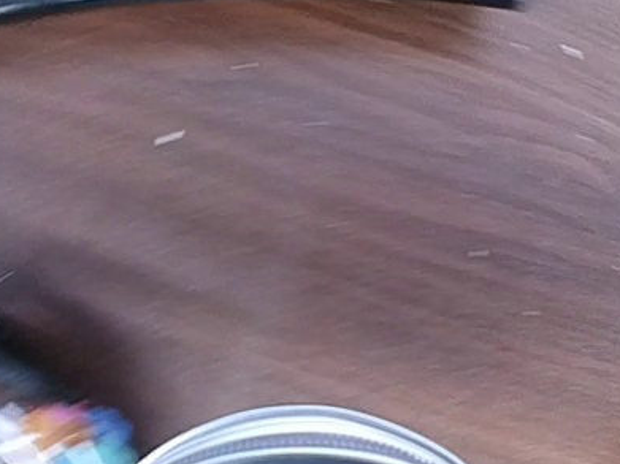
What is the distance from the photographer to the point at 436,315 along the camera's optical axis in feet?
0.784

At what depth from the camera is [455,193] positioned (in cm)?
25.3

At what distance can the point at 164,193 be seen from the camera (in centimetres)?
25.4

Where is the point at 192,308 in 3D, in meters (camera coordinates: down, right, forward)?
(0.034, -0.054, 0.241)

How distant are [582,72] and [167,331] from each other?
26.2 cm

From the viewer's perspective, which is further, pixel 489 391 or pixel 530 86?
pixel 530 86

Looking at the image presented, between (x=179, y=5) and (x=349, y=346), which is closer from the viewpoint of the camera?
(x=349, y=346)

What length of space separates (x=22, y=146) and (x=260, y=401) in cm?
18.5

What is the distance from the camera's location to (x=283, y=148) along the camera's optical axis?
259 millimetres

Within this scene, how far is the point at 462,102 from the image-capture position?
0.869 feet

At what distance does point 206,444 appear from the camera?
81mm

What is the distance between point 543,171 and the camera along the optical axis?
10.08 inches

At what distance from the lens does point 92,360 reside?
0.770ft

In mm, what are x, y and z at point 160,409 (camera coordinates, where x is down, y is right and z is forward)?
(80, -68, 229)

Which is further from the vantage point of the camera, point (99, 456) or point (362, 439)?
point (99, 456)

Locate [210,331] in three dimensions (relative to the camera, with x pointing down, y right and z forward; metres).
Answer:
(0.045, -0.045, 0.238)

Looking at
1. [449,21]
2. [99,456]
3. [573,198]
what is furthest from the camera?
[449,21]

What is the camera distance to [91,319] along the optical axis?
0.239m

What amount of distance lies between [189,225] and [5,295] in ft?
0.340

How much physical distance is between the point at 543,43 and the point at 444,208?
0.121m

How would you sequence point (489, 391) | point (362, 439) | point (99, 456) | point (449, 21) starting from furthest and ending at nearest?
point (449, 21)
point (489, 391)
point (99, 456)
point (362, 439)

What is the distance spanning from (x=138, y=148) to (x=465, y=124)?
16.4 cm

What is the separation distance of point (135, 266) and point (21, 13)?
158 millimetres
